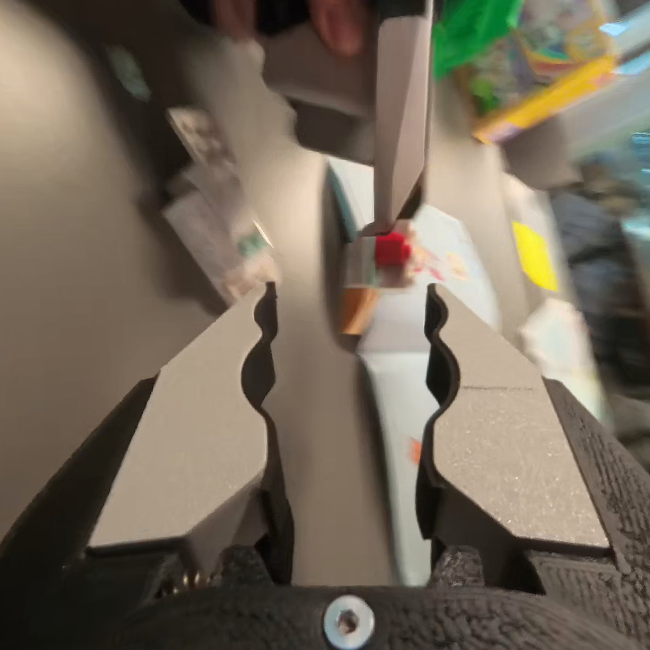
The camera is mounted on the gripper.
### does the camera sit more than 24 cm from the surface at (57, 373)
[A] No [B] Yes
[A]

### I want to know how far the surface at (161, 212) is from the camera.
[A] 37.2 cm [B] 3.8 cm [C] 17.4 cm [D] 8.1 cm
[C]

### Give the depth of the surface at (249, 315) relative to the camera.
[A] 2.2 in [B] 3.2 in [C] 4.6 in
[C]

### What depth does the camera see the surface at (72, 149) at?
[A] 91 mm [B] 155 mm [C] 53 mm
[B]

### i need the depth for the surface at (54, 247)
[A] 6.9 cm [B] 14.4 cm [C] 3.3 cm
[B]

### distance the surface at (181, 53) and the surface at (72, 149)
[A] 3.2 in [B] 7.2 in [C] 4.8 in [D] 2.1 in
[A]

